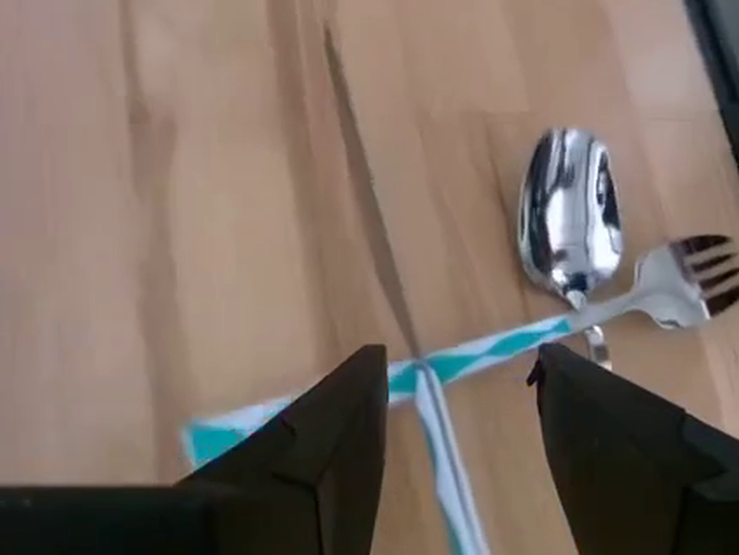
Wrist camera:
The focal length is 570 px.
end-effector offset to the spoon at <569, 219> ... right by 4 centimetres, up by 1 centimetre, forward by 8 centimetres
the fork at <689, 285> distance (gripper tips) ... 12 centimetres
